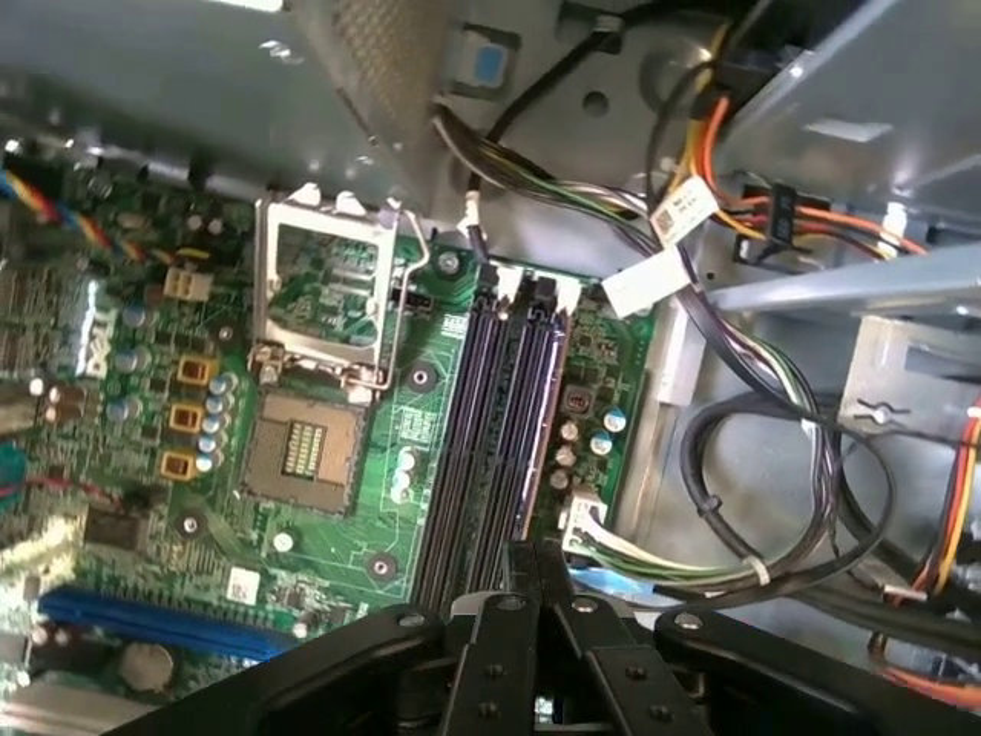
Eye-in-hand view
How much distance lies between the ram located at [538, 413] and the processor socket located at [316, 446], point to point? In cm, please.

8.4 cm

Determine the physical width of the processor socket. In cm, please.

4.0 cm

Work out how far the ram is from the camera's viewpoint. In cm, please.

22.1 cm

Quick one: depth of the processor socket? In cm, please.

22.7 cm

